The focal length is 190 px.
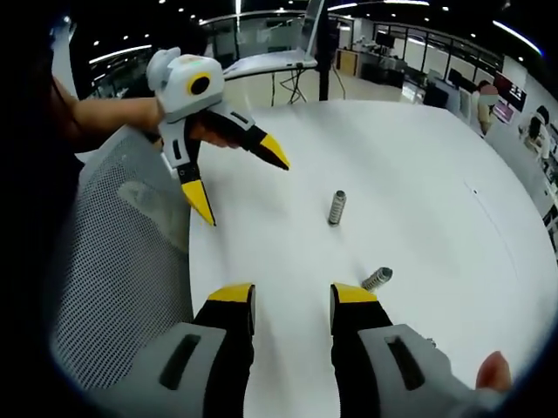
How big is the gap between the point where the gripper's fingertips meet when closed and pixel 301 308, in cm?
7.2

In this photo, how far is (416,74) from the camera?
2.90m

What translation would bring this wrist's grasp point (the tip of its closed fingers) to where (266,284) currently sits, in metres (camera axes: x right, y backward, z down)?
(-0.026, -0.072, 0.026)

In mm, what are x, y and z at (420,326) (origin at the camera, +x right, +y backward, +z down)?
(160, -142, 142)

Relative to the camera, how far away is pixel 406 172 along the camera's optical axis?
1.002 ft

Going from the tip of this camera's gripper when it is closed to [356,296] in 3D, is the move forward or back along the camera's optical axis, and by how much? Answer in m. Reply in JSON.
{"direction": "back", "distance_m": 0.040}

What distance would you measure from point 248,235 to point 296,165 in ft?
0.51

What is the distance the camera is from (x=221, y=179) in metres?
0.31

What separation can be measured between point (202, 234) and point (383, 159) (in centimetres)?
35.4

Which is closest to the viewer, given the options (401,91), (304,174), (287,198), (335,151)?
(287,198)

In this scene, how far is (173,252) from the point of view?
0.789 ft

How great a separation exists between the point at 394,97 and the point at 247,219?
426.5cm

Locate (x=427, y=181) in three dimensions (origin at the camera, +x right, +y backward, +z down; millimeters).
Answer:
(282, -289, -51)

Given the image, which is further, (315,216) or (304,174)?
(304,174)

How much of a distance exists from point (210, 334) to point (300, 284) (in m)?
0.15

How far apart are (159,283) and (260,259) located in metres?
0.14

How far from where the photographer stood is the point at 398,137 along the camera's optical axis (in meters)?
0.39

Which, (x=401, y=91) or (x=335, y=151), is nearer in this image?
(x=335, y=151)

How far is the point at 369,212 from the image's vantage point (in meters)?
0.25

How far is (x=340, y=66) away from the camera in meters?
3.86

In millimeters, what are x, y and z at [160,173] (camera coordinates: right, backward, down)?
(-210, -257, -56)

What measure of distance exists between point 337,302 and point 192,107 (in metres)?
0.22

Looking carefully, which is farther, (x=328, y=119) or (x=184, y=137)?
(x=328, y=119)

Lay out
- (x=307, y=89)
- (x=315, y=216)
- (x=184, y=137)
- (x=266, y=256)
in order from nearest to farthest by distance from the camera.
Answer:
(x=184, y=137), (x=266, y=256), (x=315, y=216), (x=307, y=89)

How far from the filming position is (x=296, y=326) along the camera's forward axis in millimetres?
166

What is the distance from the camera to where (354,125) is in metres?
0.42

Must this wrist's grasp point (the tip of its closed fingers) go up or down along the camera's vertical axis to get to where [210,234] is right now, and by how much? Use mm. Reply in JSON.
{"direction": "up", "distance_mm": 23}
